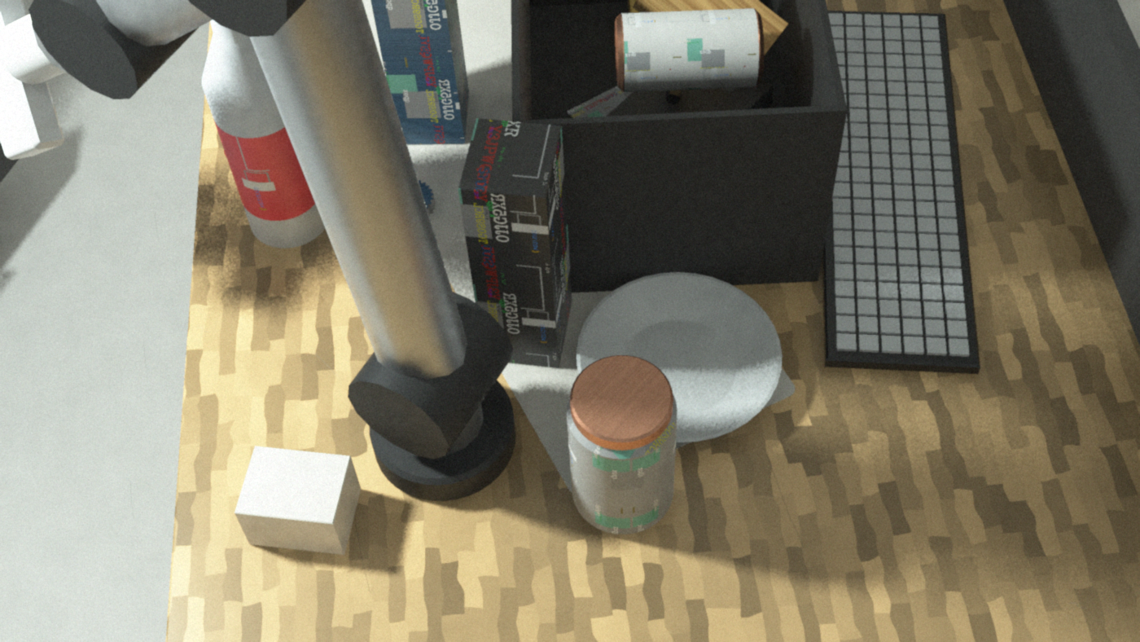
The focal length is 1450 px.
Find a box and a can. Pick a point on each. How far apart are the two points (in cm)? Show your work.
Box: at (299, 500), depth ≈ 112.8 cm
Can: at (689, 50), depth ≈ 120.4 cm
Difference across the image ≈ 48.0 cm
Depth difference = 120.4 − 112.8 = 7.6 cm
Straight-line distance = √(difference across the image² + depth difference²) = √(48.0² + 7.6²) = 48.6 cm
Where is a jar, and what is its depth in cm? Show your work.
Location: (622, 443)
Edges: (568, 444), (675, 444)
Size in the image = 675 − 568 = 107 px
True size ≈ 7.9 cm
Distance = focal length × true size ÷ size in the image = 1450 × 7.9 ÷ 107 = 107.1 cm
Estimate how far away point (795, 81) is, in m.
1.339
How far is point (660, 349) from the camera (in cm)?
125.8
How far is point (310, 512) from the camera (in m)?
1.121
